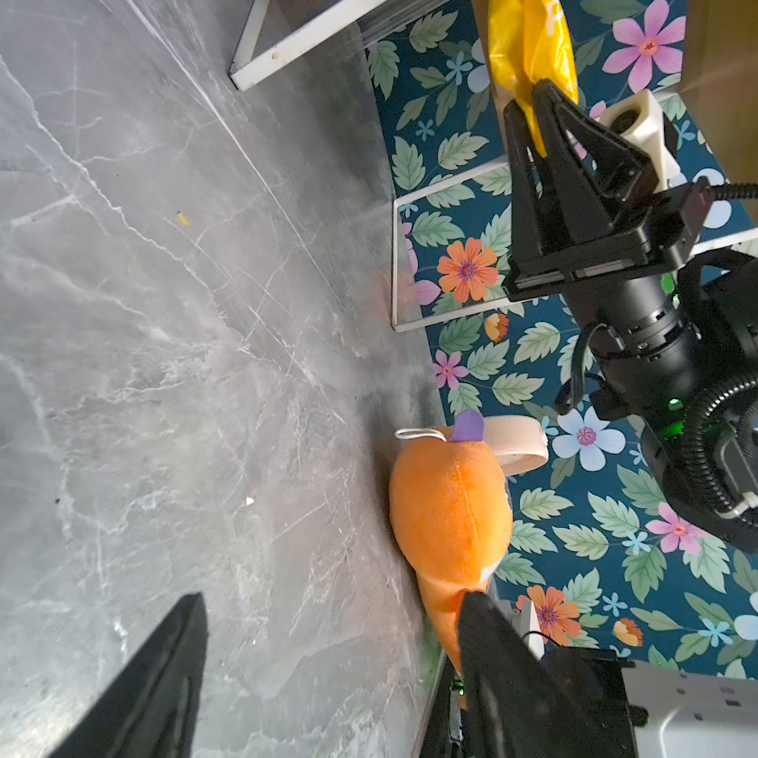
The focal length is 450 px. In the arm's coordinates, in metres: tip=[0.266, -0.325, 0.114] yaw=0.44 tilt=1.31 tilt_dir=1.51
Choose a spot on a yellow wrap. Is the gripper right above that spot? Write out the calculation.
Yellow wrap: pixel (530, 43)
Where the gripper would land: (39, 633)
Offset right in the image ≈ 0.054 m
Offset up in the image ≈ 0.241 m
Image right, in the arm's axes = (cos(yaw), sin(yaw)) = (cos(0.44), sin(0.44)) = (0.905, 0.426)
Image up, in the arm's axes = (-sin(yaw), cos(yaw)) = (-0.426, 0.905)
Move = offset right * image right + offset up * image up = 0.054 * (0.905, 0.426) + 0.241 * (-0.426, 0.905) = (-0.054, 0.241) m
Goal = tip + move = (0.266, -0.325) + (-0.054, 0.241) = (0.212, -0.084) m
Distance to move = sqrt((-0.054)^2 + 0.241^2) = 0.247 m
Lined up (within 0.02 m)? 0.247 >= 0.02, so no
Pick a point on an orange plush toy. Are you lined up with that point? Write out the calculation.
Orange plush toy: pixel (450, 501)
Where the gripper would land: (39, 633)
Offset right in the image ≈ 0.235 m
Offset up in the image ≈ 0.083 m
Image right, in the arm's axes = (cos(yaw), sin(yaw)) = (cos(0.44), sin(0.44)) = (0.905, 0.426)
Image up, in the arm's axes = (-sin(yaw), cos(yaw)) = (-0.426, 0.905)
Move = offset right * image right + offset up * image up = 0.235 * (0.905, 0.426) + 0.083 * (-0.426, 0.905) = (0.177, 0.175) m
Goal = tip + move = (0.266, -0.325) + (0.177, 0.175) = (0.443, -0.150) m
Distance to move = sqrt(0.177^2 + 0.175^2) = 0.249 m
Lined up (within 0.02 m)? 0.249 >= 0.02, so no
